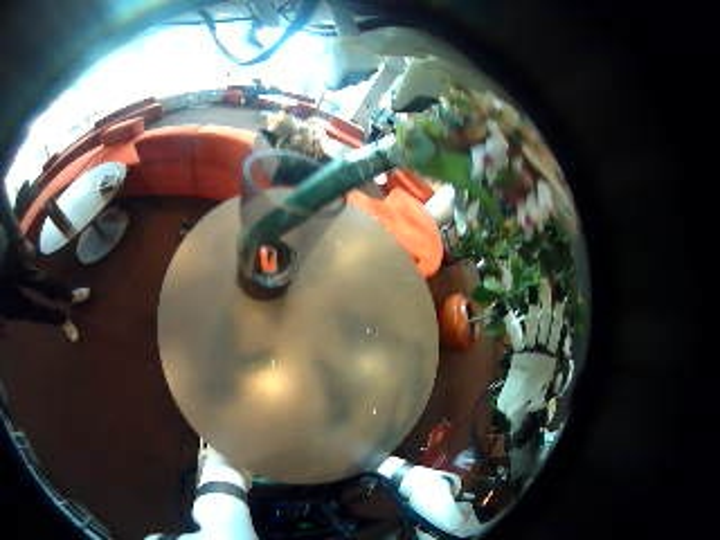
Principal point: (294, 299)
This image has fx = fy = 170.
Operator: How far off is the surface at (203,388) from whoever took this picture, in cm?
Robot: 26.9 centimetres
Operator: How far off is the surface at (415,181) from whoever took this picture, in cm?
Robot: 205.6 centimetres
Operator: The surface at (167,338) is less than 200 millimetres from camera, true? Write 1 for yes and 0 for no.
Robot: 0
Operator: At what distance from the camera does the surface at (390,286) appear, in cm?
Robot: 50.3 centimetres
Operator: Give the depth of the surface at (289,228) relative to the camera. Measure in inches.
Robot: 6.2 inches
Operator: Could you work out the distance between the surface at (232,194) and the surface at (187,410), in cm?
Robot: 139.3 centimetres
